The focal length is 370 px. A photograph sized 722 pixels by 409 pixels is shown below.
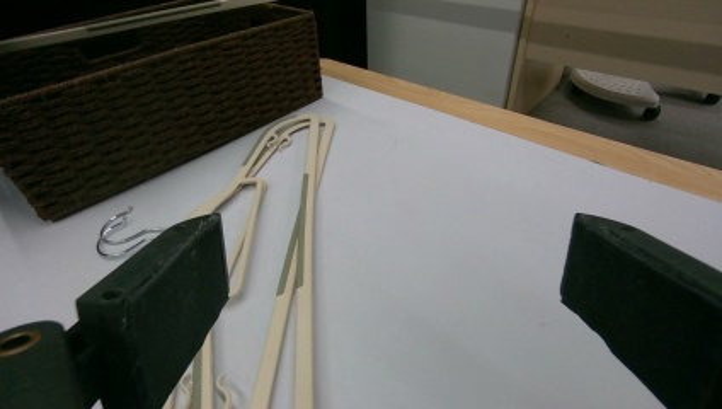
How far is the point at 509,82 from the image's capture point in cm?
145.7

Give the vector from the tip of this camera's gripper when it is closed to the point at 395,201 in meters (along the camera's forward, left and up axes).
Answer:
(0.254, -0.026, 0.009)

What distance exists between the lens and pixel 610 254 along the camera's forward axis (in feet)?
0.259

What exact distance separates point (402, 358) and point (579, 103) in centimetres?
187.7

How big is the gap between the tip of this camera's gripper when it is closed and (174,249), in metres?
0.060

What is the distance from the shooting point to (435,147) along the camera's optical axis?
43.5 centimetres

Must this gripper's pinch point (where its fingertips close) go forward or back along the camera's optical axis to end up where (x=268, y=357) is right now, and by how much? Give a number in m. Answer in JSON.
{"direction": "forward", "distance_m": 0.137}

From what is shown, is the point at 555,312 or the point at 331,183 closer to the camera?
the point at 555,312

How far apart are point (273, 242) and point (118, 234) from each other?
6.24 inches

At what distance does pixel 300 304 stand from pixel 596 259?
0.230m

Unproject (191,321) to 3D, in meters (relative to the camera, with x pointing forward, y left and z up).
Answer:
(0.077, 0.035, -0.024)

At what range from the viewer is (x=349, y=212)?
0.360 meters

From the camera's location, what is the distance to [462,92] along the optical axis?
160.9 centimetres

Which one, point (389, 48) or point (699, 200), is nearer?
point (699, 200)

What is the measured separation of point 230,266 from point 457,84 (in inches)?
59.23

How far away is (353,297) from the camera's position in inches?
11.22

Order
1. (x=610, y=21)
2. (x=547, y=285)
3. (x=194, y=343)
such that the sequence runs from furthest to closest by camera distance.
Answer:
(x=610, y=21)
(x=547, y=285)
(x=194, y=343)

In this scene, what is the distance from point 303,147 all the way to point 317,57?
15.0 centimetres

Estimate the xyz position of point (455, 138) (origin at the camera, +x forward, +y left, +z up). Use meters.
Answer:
(0.447, -0.115, 0.079)

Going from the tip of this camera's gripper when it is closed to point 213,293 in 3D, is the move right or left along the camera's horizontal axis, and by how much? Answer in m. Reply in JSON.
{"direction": "left", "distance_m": 0.043}

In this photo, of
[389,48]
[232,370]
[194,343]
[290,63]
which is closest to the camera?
[194,343]

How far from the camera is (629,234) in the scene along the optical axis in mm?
79

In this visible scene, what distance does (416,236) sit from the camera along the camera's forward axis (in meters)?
0.329

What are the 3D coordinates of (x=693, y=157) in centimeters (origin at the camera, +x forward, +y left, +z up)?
(134.9, -122.4, 17.0)

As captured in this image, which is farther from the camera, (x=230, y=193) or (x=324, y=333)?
(x=230, y=193)

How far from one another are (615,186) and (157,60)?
18.68 inches

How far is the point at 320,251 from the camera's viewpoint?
324 millimetres
